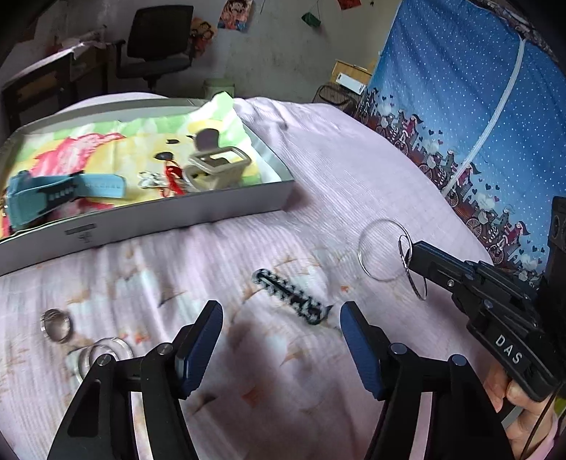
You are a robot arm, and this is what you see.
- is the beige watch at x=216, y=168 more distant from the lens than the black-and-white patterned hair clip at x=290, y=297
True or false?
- True.
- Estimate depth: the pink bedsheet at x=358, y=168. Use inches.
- Close to 14.0 in.
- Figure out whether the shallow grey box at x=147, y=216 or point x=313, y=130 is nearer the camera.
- The shallow grey box at x=147, y=216, I think.
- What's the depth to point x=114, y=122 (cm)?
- It's about 23.0 cm away.
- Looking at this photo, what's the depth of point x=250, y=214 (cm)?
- Roughly 19.9 cm from the viewpoint.
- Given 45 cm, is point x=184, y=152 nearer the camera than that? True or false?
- True.
